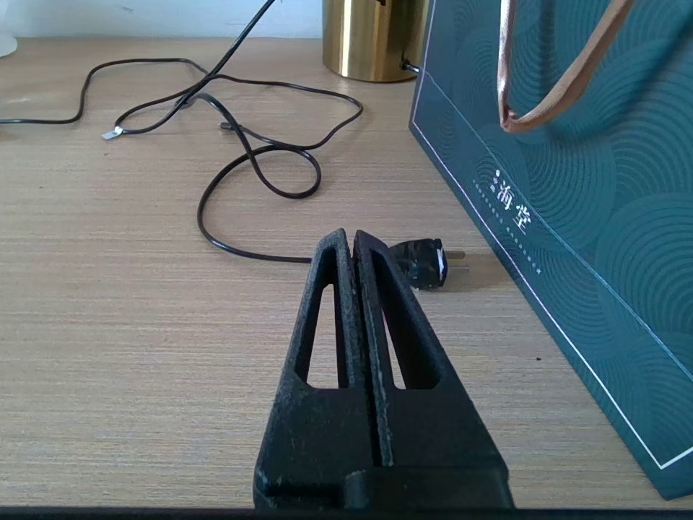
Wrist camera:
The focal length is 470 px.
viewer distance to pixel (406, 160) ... 39.7 centimeters
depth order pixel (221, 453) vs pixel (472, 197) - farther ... pixel (472, 197)
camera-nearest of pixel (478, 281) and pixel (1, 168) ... pixel (478, 281)
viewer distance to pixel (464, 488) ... 6.5 centimeters
